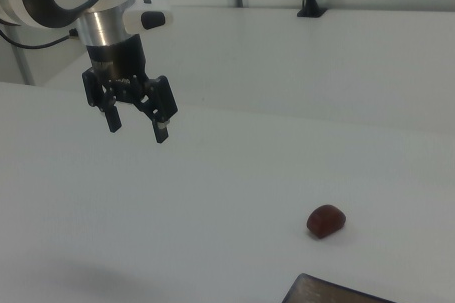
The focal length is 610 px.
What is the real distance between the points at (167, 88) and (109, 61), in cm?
8.9
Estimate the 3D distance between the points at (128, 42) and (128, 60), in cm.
2.4
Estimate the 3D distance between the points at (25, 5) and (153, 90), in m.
0.218
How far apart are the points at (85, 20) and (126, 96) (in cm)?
12.9
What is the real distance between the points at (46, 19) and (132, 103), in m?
0.207
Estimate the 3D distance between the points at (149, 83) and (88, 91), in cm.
12.2
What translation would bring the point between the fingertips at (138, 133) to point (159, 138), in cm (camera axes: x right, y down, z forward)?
3.3, 0.7, -3.8
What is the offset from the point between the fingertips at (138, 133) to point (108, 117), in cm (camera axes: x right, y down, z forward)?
-4.6, -2.4, 0.2
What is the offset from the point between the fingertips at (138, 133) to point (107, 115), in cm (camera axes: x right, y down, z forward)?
-4.7, -2.7, 0.0
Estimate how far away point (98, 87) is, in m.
0.913
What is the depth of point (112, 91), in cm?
86.4
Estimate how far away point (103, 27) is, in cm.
77.6
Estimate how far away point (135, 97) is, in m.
0.850
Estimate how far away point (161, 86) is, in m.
0.829
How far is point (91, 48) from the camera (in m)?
0.819
